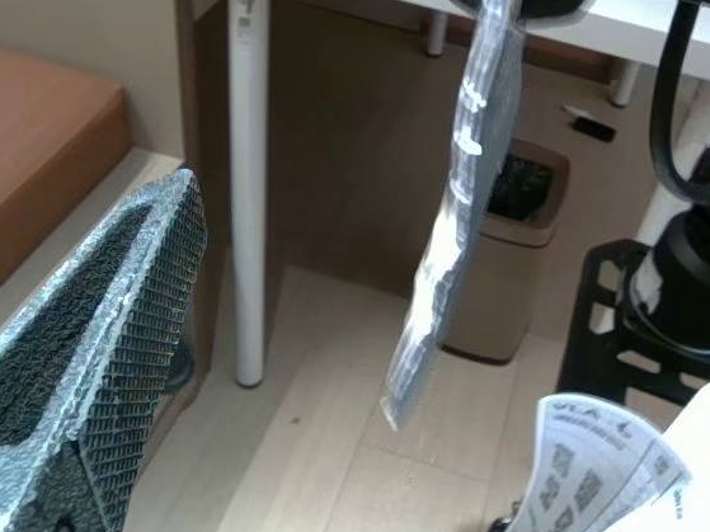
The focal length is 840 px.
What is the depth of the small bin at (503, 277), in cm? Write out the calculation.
Real size ≈ 35.5 cm
Endpoints: (476, 360), (546, 149)
Size in pixels = √((546 - 476)² + (360 - 149)²) = 222 px
Depth = focal length · real size / size in pixels = 840 · 35.5 / 222 = 134.3 cm
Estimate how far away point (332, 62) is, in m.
1.904
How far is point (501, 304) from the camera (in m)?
1.281
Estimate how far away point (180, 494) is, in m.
1.079
